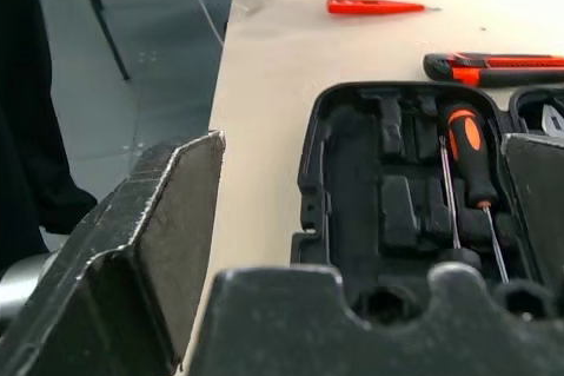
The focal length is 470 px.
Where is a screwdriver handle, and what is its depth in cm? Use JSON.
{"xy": [466, 142], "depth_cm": 32.4}
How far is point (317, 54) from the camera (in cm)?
42.8
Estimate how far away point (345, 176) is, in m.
0.32
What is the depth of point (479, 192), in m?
0.30
